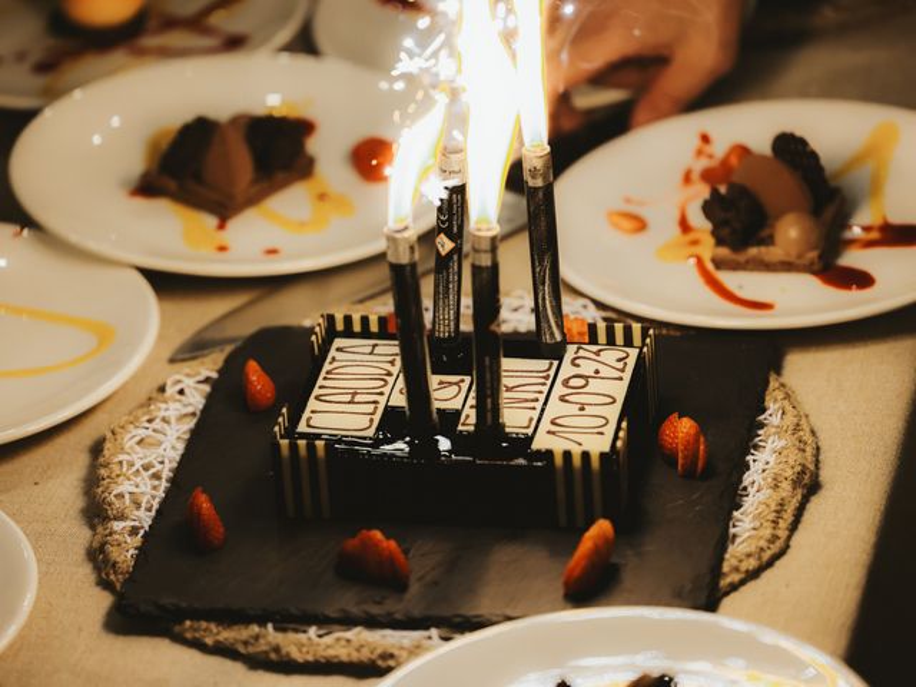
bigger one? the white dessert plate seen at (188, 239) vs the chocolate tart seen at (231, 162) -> Looks like the white dessert plate.
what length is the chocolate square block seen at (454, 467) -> Roughly 0.6 feet at its longest.
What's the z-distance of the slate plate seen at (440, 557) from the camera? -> Its depth is about 3.6 feet.
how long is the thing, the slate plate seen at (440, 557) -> Best guess, 1.0 feet.
